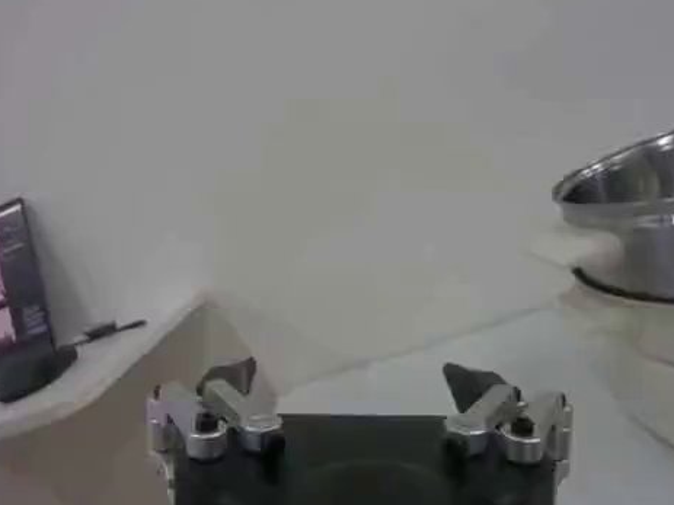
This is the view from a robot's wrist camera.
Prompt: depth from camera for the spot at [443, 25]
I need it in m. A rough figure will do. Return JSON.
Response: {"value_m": 0.68}

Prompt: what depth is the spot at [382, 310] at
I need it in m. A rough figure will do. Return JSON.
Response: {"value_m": 0.75}

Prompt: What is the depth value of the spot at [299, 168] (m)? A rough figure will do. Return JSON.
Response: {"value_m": 0.73}

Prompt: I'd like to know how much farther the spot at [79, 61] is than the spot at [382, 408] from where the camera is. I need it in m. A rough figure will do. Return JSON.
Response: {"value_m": 0.11}

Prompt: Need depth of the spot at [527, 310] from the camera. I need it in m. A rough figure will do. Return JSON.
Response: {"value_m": 0.73}

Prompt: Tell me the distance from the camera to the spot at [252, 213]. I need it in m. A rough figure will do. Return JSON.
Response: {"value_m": 0.75}

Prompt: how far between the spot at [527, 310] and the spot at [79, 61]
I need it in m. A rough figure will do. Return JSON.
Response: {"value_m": 0.78}

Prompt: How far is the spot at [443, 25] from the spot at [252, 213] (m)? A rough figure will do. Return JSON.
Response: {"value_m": 0.39}

